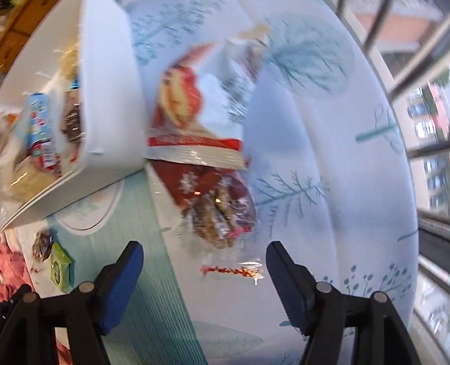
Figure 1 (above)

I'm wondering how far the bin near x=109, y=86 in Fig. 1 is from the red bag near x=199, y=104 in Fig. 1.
7.9 cm

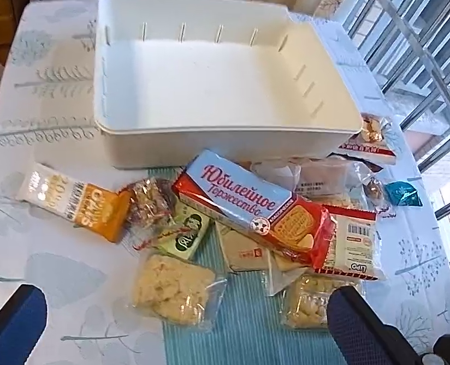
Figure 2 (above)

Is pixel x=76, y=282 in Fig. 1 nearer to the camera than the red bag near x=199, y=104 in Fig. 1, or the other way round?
the red bag near x=199, y=104 in Fig. 1

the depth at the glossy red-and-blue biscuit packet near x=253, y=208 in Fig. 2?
32.3 cm

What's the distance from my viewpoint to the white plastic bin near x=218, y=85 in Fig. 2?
47.2 cm

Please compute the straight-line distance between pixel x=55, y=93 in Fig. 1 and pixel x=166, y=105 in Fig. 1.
27.4 cm

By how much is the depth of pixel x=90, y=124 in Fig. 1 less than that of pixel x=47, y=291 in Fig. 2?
18.6 cm

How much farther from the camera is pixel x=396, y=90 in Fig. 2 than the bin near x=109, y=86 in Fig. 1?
144.3 cm

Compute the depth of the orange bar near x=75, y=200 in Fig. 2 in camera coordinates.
31.5 cm

